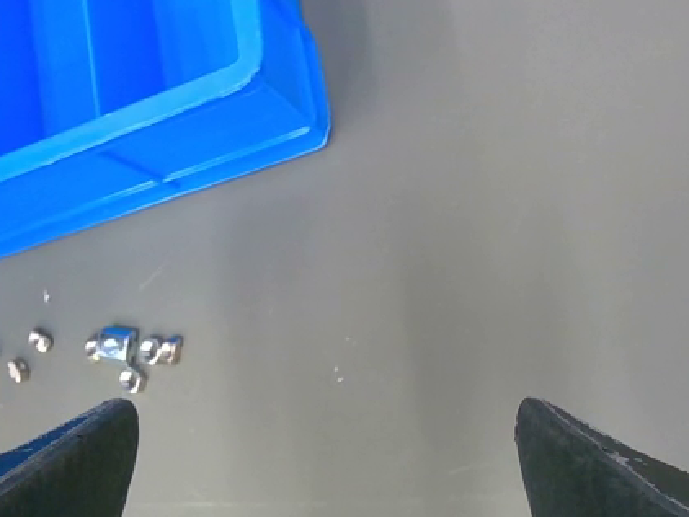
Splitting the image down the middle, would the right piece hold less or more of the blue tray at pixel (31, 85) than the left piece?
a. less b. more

a.

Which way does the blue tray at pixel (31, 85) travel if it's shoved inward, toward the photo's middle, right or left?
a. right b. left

a.

